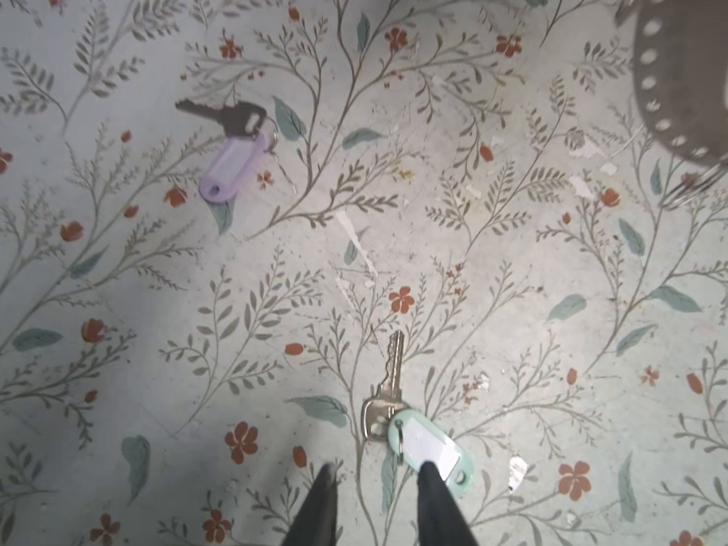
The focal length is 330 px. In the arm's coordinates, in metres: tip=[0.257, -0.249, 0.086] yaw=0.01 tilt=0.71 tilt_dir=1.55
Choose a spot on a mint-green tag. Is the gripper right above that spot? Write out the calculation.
Mint-green tag: at (432, 450)
Where the gripper would land: (368, 440)
Offset right in the image ≈ 0.032 m
Offset up in the image ≈ -0.003 m
Image right, in the arm's axes = (cos(yaw), sin(yaw)) = (cos(0.01), sin(0.01)) = (1.000, 0.010)
Image up, in the arm's axes = (-sin(yaw), cos(yaw)) = (-0.010, 1.000)
Move = offset right × image right + offset up × image up = 0.032 × (1.000, 0.010) + (-0.003) × (-0.010, 1.000) = (0.032, -0.003) m
Goal = tip + move = (0.257, -0.249) + (0.032, -0.003) = (0.289, -0.252) m
Length of the move = √(0.032² + (-0.003)²) = 0.032 m
Lined up (within 0.02 m)? 0.032 ≥ 0.02, so no
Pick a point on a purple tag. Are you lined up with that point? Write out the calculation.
Purple tag: at (232, 162)
Where the gripper would land: (368, 440)
Offset right in the image ≈ -0.078 m
Offset up in the image ≈ 0.141 m
Image right, in the arm's axes = (cos(yaw), sin(yaw)) = (cos(0.01), sin(0.01)) = (1.000, 0.010)
Image up, in the arm's axes = (-sin(yaw), cos(yaw)) = (-0.010, 1.000)
Move = offset right × image right + offset up × image up = -0.078 × (1.000, 0.010) + 0.141 × (-0.010, 1.000) = (-0.079, 0.140) m
Goal = tip + move = (0.257, -0.249) + (-0.079, 0.140) = (0.178, -0.109) m
Length of the move = √((-0.079)² + 0.140²) = 0.161 m
Lined up (within 0.02 m)? 0.161 ≥ 0.02, so no
